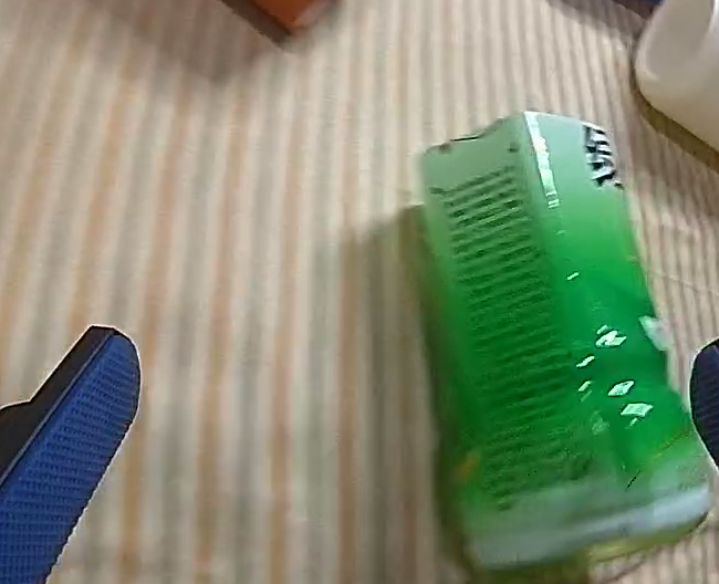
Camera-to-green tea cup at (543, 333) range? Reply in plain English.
Maybe 15.8 cm.
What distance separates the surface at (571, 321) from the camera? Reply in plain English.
It's roughly 15.6 cm from the lens.
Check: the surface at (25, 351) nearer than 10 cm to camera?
no
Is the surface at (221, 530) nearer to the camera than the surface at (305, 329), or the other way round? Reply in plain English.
That would be the surface at (221, 530).
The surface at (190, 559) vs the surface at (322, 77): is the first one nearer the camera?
yes
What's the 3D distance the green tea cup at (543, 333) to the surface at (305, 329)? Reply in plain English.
Straight line: 6.6 cm.
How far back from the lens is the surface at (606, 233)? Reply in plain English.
The depth is 16.8 cm.
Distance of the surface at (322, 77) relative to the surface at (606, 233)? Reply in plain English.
Straight line: 10.8 cm.
